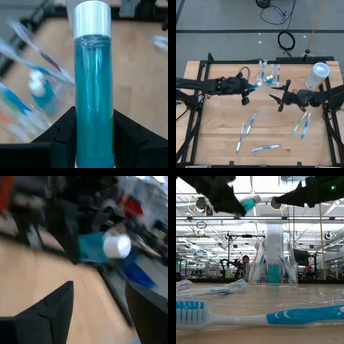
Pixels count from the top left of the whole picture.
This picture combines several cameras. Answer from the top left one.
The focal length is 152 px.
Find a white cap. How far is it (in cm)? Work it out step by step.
Pixel: (93, 19)
Edge pixels: (73, 20), (110, 19)
Span in pixels = √((110 - 73)² + (20 - 19)²) = 37 px
Real span ≈ 2.0 cm
Distance from the camera = focal length × real span / span in pixels = 152 × 2.0 / 37 = 8.2 cm
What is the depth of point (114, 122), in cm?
8.2
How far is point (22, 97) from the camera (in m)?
0.381
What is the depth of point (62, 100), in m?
0.355
